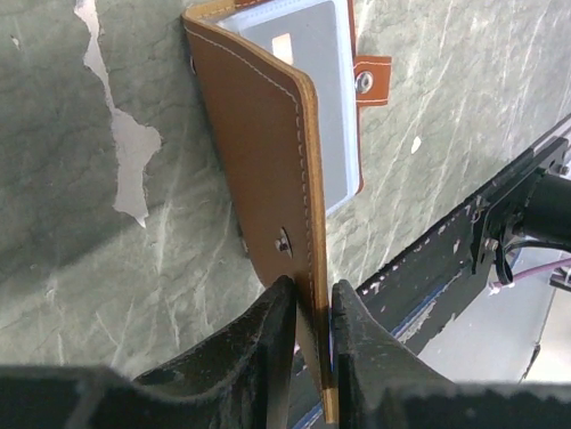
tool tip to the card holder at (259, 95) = 5.8 centimetres
